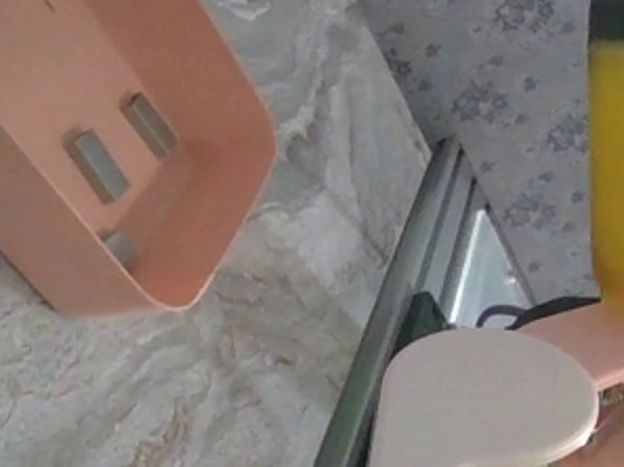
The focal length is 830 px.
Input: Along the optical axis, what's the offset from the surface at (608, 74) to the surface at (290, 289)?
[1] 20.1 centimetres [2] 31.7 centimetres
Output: [2]
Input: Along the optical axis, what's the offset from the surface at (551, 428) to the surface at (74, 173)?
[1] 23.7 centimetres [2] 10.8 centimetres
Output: [1]
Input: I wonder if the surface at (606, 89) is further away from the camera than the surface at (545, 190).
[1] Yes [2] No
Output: [2]
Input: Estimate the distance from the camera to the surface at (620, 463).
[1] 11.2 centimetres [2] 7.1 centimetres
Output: [1]
